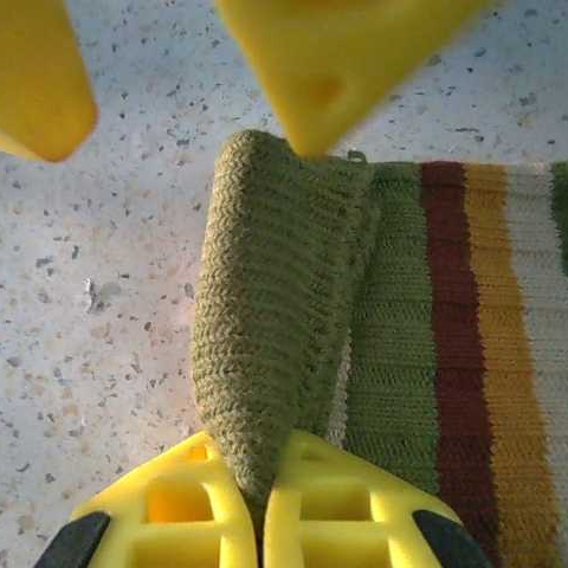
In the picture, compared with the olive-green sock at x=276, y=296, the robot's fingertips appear lower.
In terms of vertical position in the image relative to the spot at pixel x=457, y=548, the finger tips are further up.
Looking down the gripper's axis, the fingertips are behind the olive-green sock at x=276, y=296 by 0.7 cm.
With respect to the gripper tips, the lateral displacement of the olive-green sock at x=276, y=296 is 0.3 cm to the right.
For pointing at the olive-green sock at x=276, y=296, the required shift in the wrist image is up.
